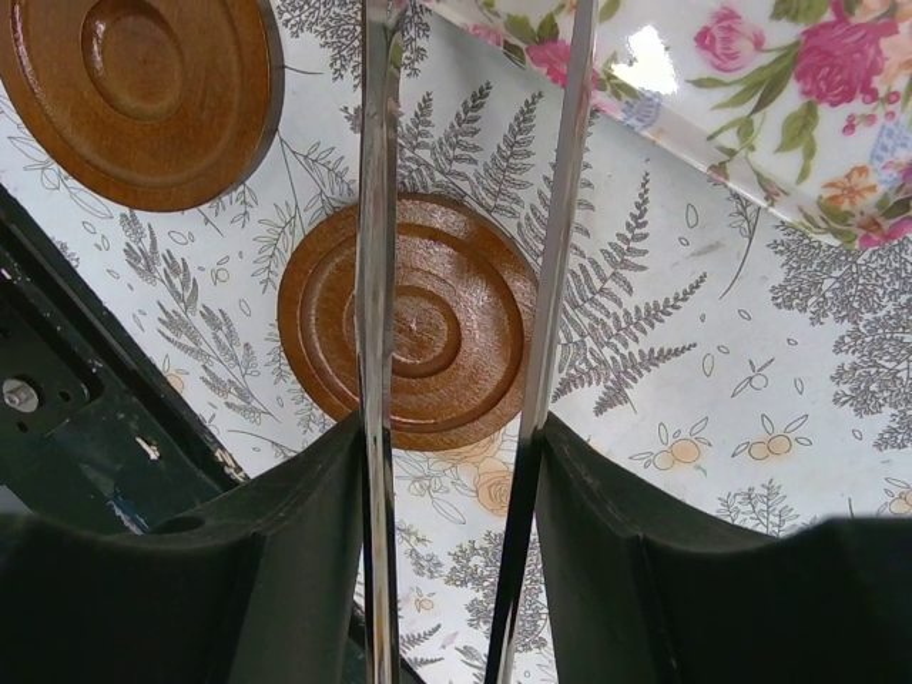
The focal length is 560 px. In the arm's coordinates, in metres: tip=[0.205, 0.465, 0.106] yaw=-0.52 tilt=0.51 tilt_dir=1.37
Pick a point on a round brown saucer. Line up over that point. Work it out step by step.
Round brown saucer: at (466, 285)
Spot straight below the gripper: (487, 324)
Error right in the image ≈ -0.008 m
Error up in the image ≈ 0.015 m
Image right, in the arm's axes = (cos(yaw), sin(yaw)) = (cos(-0.52), sin(-0.52)) = (0.868, -0.497)
Image up, in the arm's axes = (-sin(yaw), cos(yaw)) = (0.497, 0.868)
Move = error right × image right + error up × image up = -0.008 × (0.868, -0.497) + 0.015 × (0.497, 0.868) = (0.001, 0.017) m
New position = tip + move = (0.205, 0.465) + (0.001, 0.017) = (0.206, 0.482) m
Distance to move = √(0.001² + 0.017²) = 0.017 m
Lined up to begin with (within 0.02 m)? 0.017 < 0.02, so yes
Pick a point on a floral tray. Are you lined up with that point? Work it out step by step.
Floral tray: at (780, 96)
Spot straight below the gripper: (487, 324)
Error right in the image ≈ 0.092 m
Error up in the image ≈ 0.081 m
Image right, in the arm's axes = (cos(yaw), sin(yaw)) = (cos(-0.52), sin(-0.52)) = (0.868, -0.497)
Image up, in the arm's axes = (-sin(yaw), cos(yaw)) = (0.497, 0.868)
Move = error right × image right + error up × image up = 0.092 × (0.868, -0.497) + 0.081 × (0.497, 0.868) = (0.120, 0.025) m
New position = tip + move = (0.205, 0.465) + (0.120, 0.025) = (0.325, 0.490) m
Distance to move = √(0.120² + 0.025²) = 0.123 m
Lined up (within 0.02 m)? 0.123 ≥ 0.02, so no
